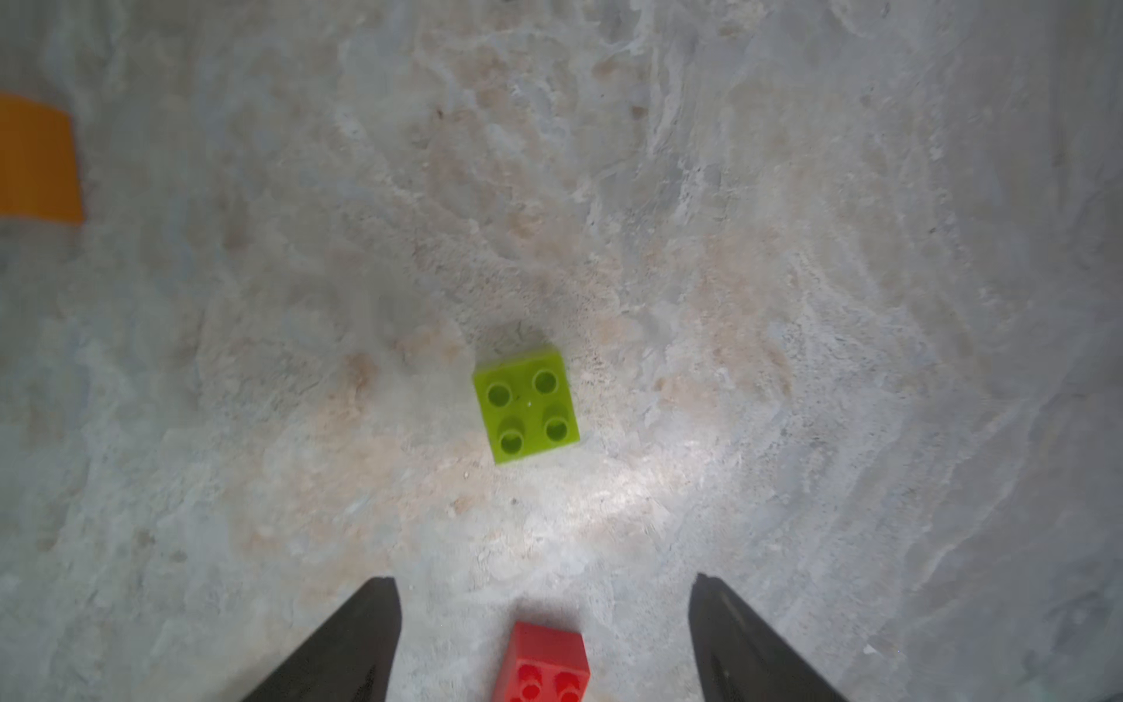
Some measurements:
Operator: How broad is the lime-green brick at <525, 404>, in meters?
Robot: about 0.032 meters
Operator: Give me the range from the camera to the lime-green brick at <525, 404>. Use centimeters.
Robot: about 13.6 centimeters
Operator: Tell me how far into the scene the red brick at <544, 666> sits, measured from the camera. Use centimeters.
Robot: about 15.5 centimeters
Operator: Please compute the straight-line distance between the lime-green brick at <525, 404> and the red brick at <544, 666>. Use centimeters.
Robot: about 10.0 centimeters
